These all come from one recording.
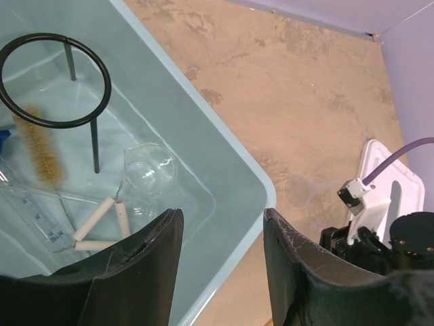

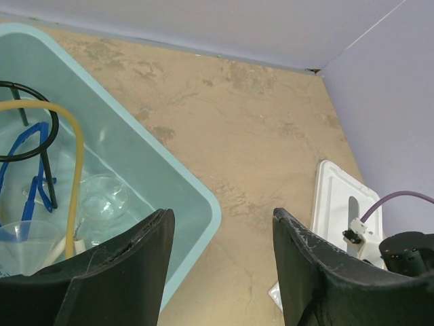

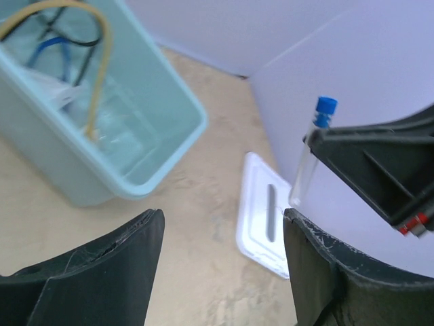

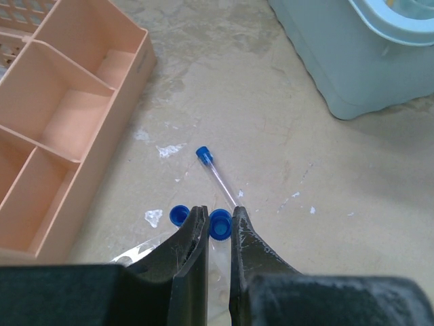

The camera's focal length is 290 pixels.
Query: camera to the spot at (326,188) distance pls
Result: about 11.1 inches
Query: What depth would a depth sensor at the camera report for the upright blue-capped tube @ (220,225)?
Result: about 5.5 inches
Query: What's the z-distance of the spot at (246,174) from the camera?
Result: about 11.5 inches
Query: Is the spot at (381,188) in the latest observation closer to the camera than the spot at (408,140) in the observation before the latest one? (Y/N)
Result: N
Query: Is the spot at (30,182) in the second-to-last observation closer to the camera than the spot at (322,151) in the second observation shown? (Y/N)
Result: Y
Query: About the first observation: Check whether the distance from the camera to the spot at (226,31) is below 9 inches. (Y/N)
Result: N
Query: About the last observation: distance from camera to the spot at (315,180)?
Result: about 11.3 inches
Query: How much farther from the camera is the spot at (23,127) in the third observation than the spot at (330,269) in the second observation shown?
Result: 10.5 inches
